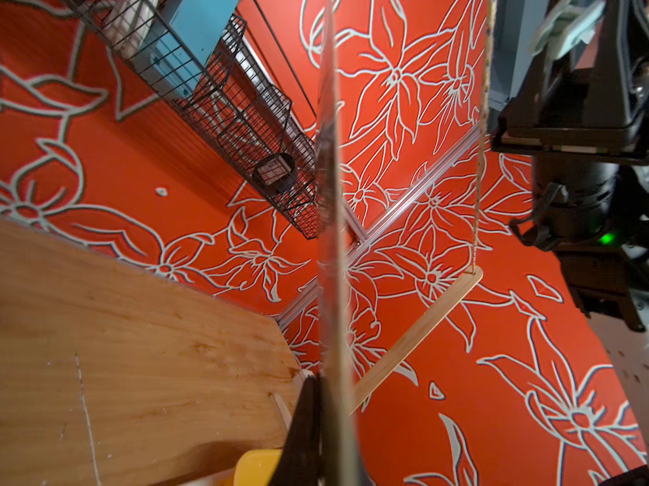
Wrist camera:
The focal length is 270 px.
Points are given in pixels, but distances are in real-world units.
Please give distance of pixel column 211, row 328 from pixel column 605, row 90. 24.8 in
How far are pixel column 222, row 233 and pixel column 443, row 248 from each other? 25.2 in
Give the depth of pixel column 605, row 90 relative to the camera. 6.8 in
